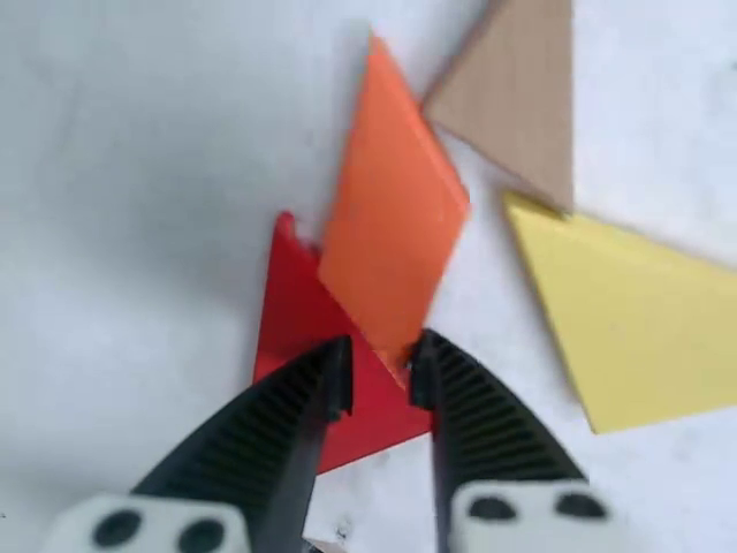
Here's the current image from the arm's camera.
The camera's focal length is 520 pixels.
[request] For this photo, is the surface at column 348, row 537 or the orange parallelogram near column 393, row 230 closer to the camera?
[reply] That would be the orange parallelogram near column 393, row 230.
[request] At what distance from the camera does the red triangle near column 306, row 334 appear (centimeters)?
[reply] 12.5 centimeters, roughly.
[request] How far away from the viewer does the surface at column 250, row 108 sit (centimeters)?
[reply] 9.1 centimeters, roughly.
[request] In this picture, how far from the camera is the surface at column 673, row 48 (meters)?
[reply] The surface at column 673, row 48 sits about 0.078 meters away.
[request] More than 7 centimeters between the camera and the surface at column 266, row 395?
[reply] Yes.
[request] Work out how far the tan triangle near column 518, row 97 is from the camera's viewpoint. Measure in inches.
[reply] That's 3.4 inches.
